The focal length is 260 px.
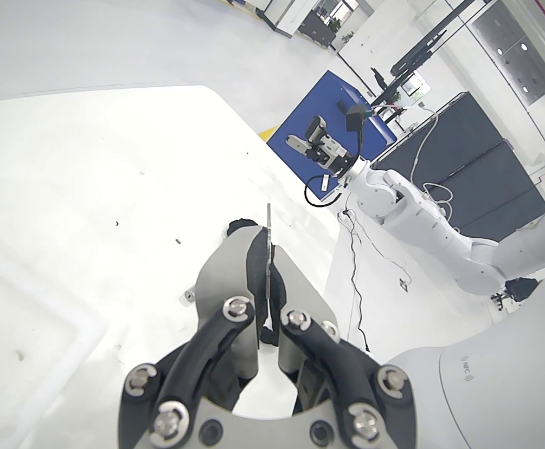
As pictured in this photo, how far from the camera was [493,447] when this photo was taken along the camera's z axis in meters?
0.261

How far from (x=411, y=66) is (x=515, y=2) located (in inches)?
197.62

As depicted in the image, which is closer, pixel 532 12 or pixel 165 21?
pixel 165 21

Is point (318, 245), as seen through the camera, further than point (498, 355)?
Yes

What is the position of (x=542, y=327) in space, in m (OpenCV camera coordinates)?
(0.329, 0.123, 0.285)

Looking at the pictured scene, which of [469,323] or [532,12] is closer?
[469,323]

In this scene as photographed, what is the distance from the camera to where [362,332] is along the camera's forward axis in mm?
1694

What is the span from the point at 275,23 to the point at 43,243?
6276mm

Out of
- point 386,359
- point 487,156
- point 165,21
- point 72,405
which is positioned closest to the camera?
point 72,405

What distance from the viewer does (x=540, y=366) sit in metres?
0.261

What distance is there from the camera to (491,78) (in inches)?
205.07

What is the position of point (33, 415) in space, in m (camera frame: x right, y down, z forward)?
(-0.177, 0.139, 0.162)

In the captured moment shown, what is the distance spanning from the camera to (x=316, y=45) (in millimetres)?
6475

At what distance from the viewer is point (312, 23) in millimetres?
6094

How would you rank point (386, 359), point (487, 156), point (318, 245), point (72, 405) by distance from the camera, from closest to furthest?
1. point (72, 405)
2. point (318, 245)
3. point (386, 359)
4. point (487, 156)

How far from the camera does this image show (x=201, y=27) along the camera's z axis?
297.6cm

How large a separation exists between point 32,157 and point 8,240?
130 mm

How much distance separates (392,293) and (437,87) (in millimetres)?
5309

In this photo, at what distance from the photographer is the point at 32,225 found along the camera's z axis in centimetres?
27.6

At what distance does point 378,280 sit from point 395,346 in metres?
0.614

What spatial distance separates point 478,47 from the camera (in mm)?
5113

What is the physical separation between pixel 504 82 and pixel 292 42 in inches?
173.15

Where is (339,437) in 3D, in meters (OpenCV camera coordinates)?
(0.015, 0.049, 0.054)
